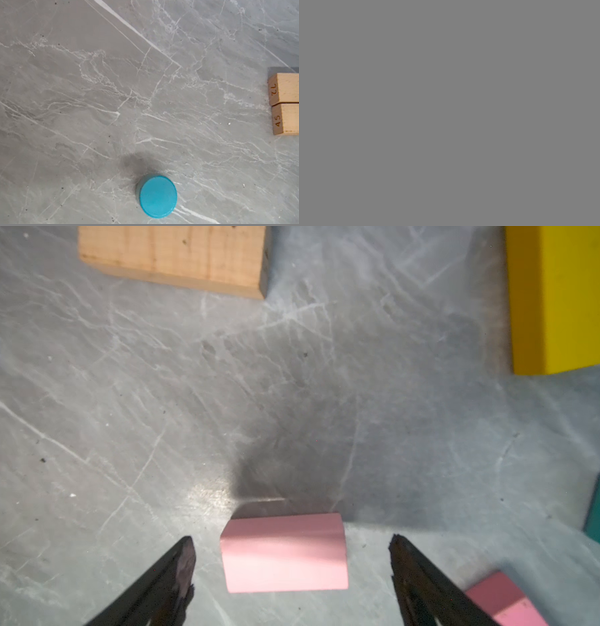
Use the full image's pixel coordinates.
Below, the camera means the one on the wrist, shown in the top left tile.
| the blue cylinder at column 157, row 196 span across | 2.9 centimeters |
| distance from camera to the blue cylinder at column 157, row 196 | 18.2 centimeters |
